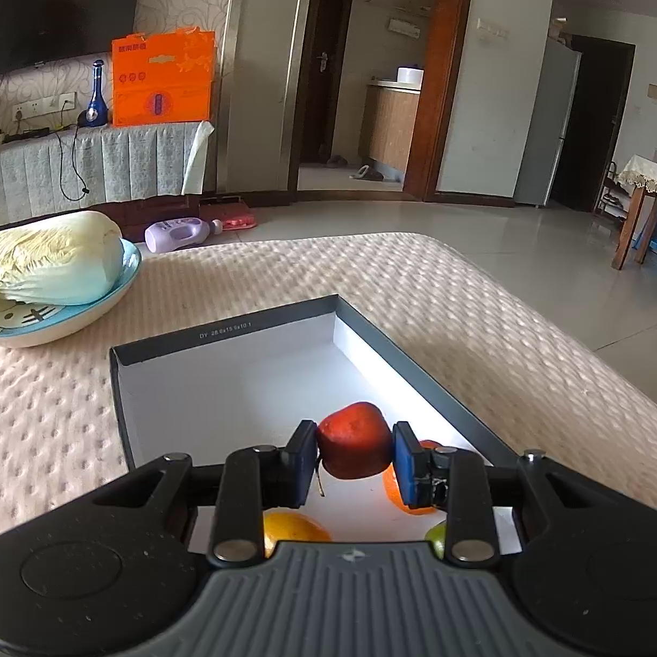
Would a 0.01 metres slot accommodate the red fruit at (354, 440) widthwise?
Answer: no
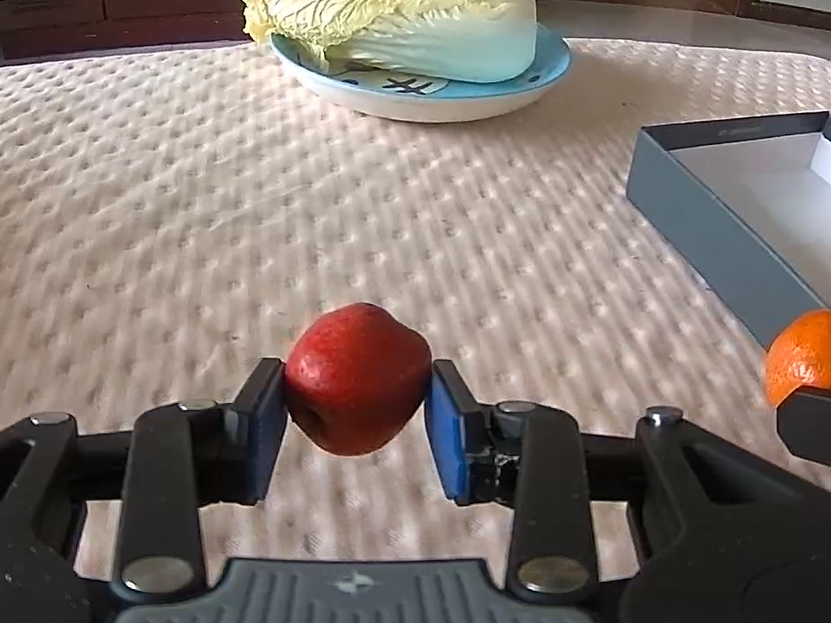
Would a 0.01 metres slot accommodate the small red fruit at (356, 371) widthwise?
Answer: no
